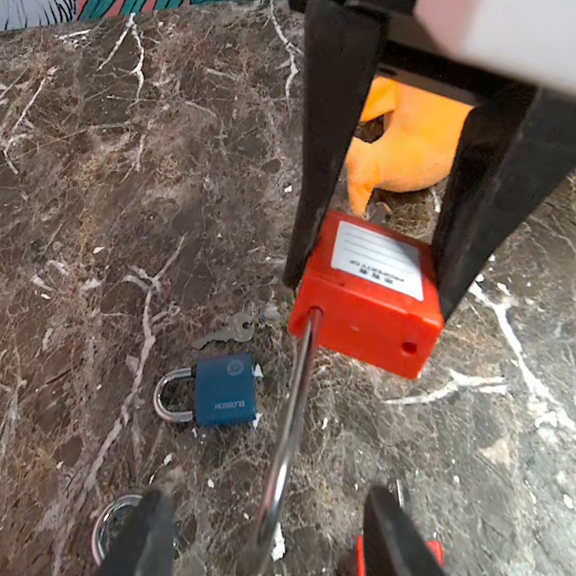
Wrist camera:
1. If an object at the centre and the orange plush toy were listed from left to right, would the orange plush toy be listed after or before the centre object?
After
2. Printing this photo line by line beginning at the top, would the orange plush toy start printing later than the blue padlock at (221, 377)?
No
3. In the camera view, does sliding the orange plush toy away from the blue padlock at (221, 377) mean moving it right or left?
Right
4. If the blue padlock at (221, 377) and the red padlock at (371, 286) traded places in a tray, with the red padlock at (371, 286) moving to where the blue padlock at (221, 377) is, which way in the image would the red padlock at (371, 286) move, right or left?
Left
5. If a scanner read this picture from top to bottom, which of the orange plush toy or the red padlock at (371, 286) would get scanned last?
The red padlock
